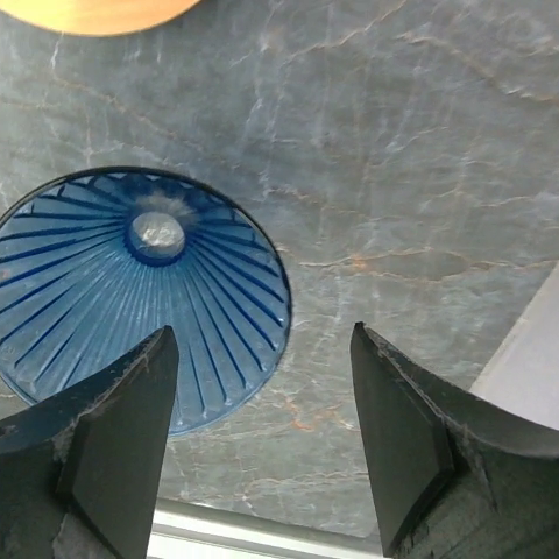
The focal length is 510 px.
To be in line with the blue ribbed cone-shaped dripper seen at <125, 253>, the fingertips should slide 2 inches to the left.
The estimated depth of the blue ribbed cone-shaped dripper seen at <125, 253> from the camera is 8 inches.
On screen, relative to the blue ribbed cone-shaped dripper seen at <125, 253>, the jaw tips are lower.
